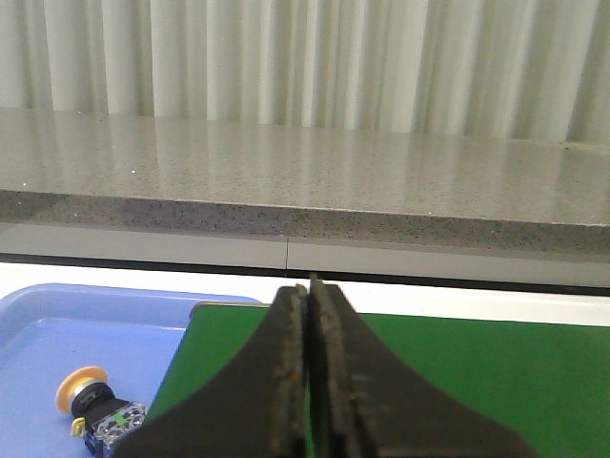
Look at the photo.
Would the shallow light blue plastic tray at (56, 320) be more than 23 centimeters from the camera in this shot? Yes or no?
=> Yes.
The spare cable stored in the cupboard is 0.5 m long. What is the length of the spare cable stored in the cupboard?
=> 0.5 m
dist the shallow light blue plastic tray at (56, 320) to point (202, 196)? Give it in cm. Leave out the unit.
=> 20.4
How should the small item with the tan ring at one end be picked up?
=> Gently, gripping it around its dark body.
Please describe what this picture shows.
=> A dark gripper extends over a green surface beside a blue tray holding a small dark object with a tan ring, with a speckled stone-like slab and a pale vertically ribbed backdrop behind.
